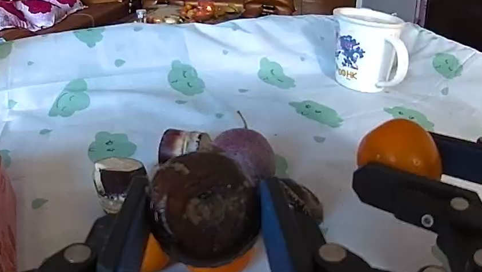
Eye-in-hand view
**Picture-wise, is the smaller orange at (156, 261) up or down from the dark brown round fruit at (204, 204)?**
Down.

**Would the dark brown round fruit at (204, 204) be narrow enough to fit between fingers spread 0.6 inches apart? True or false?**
False.

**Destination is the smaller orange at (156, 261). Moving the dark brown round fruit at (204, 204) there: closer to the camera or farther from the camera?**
Farther.

